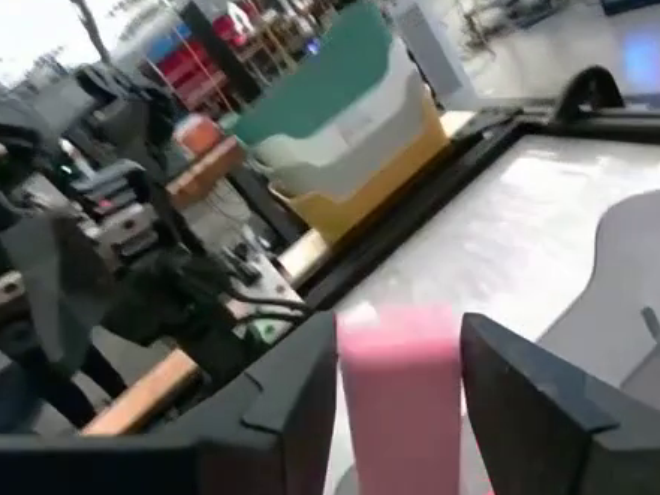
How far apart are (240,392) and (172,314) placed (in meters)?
0.362

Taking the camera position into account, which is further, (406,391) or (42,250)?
(42,250)

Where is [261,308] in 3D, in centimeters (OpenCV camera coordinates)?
(-7.0, 6.3, 50.3)

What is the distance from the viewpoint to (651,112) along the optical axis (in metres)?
0.374

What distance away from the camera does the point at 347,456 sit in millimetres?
320

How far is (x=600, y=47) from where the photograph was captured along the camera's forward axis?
2.542 meters

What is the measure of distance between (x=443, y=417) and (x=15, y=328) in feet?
0.765

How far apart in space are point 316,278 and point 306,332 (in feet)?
1.443

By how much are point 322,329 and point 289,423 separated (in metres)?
0.030

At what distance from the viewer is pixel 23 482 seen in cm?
3.8

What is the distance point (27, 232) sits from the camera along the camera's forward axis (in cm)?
22.3

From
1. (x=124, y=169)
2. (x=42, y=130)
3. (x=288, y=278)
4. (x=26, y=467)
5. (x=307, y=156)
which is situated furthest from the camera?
(x=288, y=278)

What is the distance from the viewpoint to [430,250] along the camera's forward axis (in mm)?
447

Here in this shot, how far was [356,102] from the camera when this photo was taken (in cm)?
51.2

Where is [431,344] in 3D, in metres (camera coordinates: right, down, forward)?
(0.021, 0.020, 0.099)

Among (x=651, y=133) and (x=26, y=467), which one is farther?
(x=651, y=133)

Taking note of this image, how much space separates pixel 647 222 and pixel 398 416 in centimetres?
17.7

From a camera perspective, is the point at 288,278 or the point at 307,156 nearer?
the point at 307,156

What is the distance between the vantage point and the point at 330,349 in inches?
3.43

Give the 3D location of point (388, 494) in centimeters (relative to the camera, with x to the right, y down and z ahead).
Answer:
(1.4, 5.9, 11.5)

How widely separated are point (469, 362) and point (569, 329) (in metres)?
0.153

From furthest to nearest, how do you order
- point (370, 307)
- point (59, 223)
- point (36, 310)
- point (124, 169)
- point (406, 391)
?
point (370, 307) → point (124, 169) → point (59, 223) → point (36, 310) → point (406, 391)

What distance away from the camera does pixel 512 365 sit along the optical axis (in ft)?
0.254
